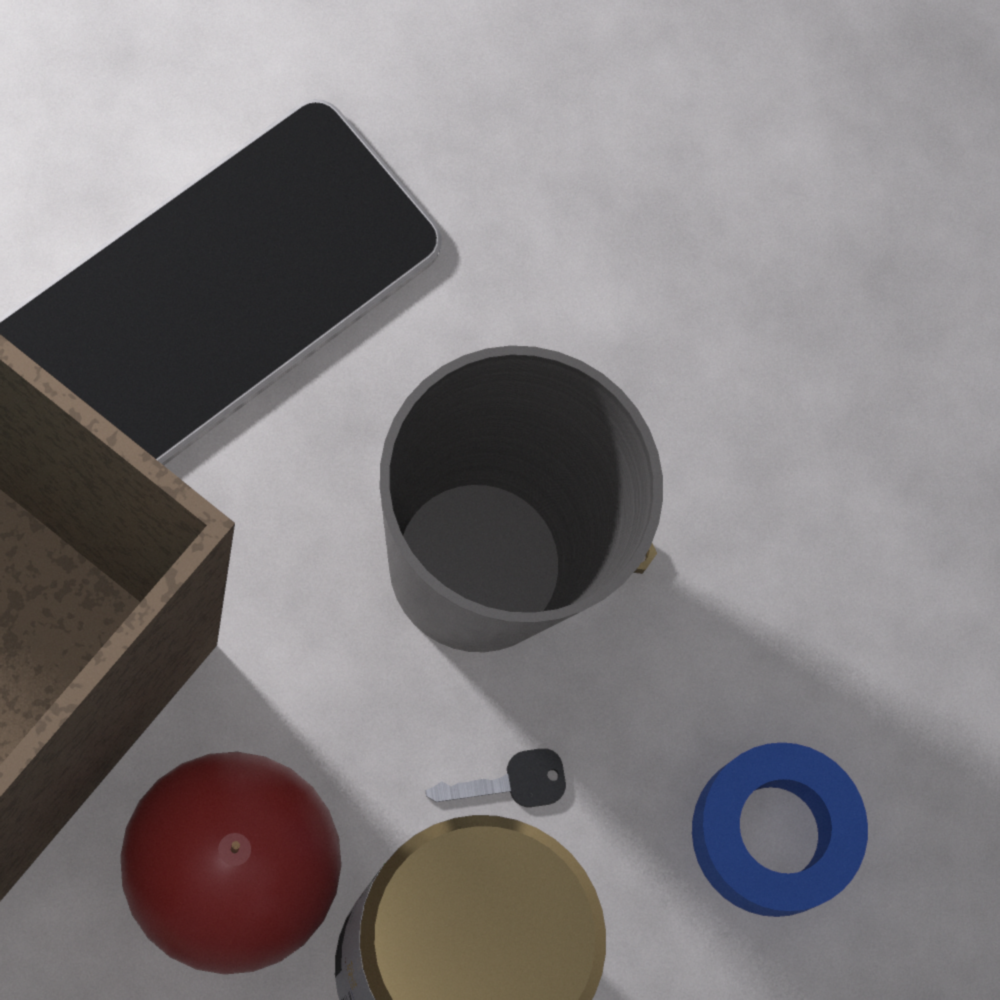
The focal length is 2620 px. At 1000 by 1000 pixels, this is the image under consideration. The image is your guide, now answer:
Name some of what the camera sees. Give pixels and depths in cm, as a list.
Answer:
- cup (514, 495): 92.1 cm

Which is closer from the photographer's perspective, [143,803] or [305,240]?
[143,803]

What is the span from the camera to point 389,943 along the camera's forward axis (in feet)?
2.53

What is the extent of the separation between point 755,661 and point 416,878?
0.635ft

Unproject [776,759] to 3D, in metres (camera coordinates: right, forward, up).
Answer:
(0.094, 0.894, -0.089)

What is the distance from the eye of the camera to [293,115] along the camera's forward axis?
942mm

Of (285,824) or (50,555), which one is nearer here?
(285,824)

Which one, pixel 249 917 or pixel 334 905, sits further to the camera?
pixel 334 905

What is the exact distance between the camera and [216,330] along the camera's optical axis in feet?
3.01

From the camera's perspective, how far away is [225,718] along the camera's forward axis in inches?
35.09

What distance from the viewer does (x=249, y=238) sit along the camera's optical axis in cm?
92.8

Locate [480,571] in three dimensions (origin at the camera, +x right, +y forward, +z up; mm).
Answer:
(-7, 912, -25)

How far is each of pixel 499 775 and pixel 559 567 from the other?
0.248 ft

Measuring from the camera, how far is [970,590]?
93.9cm

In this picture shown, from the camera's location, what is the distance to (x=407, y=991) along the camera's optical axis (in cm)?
76.7

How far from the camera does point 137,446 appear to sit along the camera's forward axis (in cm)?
73.6

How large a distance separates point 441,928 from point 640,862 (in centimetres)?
14.1

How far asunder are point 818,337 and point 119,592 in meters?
0.27
